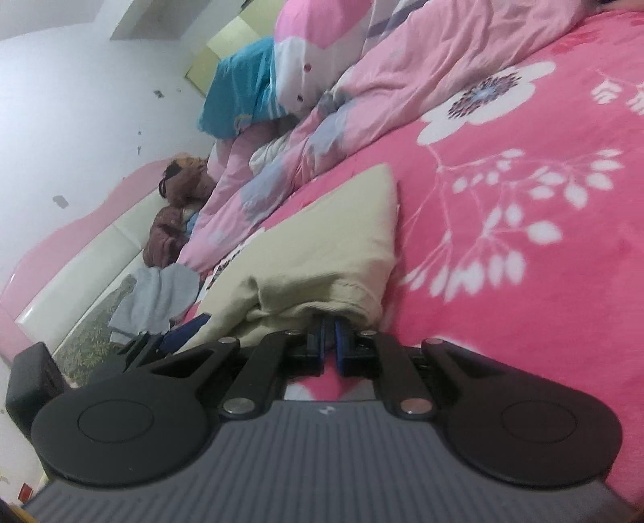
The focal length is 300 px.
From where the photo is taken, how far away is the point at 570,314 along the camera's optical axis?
3.38 inches

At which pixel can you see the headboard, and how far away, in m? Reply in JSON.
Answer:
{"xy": [80, 257], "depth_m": 0.907}

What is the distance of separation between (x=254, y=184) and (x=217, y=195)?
0.848ft

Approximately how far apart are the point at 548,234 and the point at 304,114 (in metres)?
0.824

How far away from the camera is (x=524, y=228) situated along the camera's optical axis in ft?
0.451

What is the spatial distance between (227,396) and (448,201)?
209 millimetres

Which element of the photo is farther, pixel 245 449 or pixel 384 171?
pixel 384 171

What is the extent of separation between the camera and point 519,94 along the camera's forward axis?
0.270m

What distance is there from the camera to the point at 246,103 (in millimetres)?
812

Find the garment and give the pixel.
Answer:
(322,257)

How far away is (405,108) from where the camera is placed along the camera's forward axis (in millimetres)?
495

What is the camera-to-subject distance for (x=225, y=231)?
75.2cm

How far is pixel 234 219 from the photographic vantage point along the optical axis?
2.475 feet

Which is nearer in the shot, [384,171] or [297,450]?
[297,450]

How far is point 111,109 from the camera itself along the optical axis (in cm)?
137.3

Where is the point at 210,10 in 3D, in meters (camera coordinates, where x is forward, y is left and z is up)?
(2.044, 1.123, 2.279)

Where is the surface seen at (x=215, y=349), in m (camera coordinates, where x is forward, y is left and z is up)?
(0.085, 0.034, -0.031)

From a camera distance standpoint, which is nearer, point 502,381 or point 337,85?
point 502,381

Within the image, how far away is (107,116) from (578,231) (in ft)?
6.773
